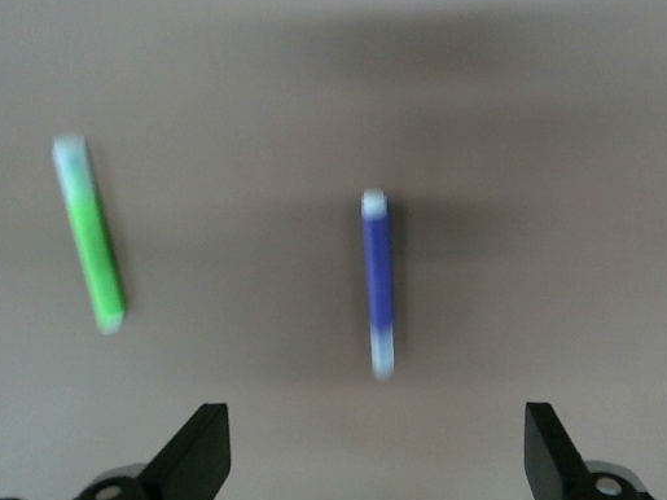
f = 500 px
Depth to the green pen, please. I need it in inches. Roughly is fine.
12 inches from the camera.
